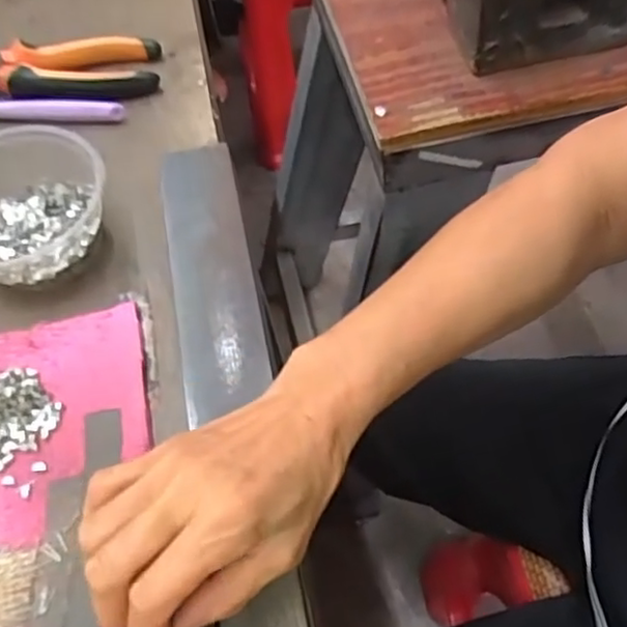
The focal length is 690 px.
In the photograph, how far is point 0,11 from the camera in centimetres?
59.9

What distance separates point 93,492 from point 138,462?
22 mm

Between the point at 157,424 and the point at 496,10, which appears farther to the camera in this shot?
the point at 496,10

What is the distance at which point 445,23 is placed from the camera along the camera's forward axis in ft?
1.937

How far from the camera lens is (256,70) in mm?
1344

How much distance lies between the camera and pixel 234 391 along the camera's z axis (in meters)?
0.388

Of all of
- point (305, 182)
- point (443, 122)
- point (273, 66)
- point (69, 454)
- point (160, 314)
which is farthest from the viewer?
point (273, 66)

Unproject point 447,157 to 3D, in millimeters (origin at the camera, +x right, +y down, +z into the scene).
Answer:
(111, -130, 561)

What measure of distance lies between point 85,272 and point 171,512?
0.706 feet

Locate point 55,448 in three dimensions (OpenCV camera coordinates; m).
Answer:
(-0.135, 0.071, 0.374)

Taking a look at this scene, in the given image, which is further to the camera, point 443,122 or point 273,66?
point 273,66

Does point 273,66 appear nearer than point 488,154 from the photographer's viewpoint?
No

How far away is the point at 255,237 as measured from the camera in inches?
52.01

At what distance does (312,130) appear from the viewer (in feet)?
2.778

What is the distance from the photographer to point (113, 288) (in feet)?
1.437

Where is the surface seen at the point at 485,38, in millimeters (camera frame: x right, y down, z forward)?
(135, -216, 528)

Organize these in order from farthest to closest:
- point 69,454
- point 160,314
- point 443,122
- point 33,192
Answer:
point 443,122, point 33,192, point 160,314, point 69,454

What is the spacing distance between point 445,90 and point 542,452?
11.69 inches

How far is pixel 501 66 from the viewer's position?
0.552 metres

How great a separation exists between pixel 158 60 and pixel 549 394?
40.4 cm

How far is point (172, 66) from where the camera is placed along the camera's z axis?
0.539m

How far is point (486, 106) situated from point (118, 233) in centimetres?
29.7

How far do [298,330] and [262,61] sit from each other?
0.563 m
